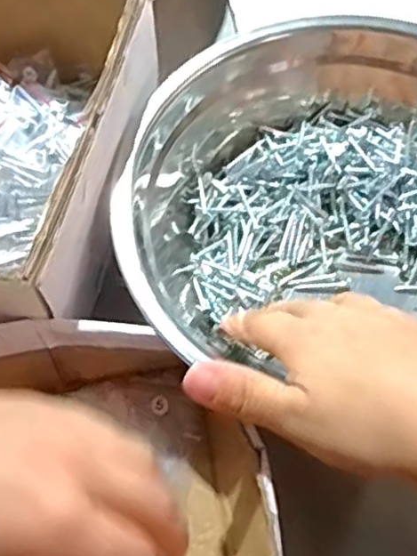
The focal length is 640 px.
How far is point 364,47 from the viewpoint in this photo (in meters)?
0.402

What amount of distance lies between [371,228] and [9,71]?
0.252 metres

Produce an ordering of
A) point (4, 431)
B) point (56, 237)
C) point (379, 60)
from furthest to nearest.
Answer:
point (379, 60) > point (56, 237) > point (4, 431)

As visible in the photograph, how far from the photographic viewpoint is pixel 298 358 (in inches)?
11.17

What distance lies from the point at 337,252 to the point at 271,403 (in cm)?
16.3

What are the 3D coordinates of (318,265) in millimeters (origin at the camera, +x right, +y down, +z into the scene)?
(68, -7, 404)

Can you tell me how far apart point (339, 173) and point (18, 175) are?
0.634ft

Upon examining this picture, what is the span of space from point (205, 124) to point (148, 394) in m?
0.174

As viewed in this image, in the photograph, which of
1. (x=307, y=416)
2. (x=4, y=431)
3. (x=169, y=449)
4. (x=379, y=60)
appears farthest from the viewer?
(x=379, y=60)

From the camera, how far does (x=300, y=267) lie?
1.321 ft

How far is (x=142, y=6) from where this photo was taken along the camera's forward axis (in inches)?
14.57

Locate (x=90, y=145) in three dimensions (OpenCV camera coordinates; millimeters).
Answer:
(-60, -65, 324)

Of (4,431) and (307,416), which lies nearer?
(4,431)

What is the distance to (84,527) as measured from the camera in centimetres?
21.6

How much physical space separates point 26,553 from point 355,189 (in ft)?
0.951

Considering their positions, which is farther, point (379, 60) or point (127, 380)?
point (379, 60)

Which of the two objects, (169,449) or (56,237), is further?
(169,449)

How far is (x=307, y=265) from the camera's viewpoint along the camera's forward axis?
0.404 meters

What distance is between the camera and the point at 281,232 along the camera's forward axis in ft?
1.323

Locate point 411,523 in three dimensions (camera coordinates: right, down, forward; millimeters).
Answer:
(107, 131, 335)

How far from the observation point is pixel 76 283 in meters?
0.343

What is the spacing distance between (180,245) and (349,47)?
0.517 ft

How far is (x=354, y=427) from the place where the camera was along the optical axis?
0.253 metres
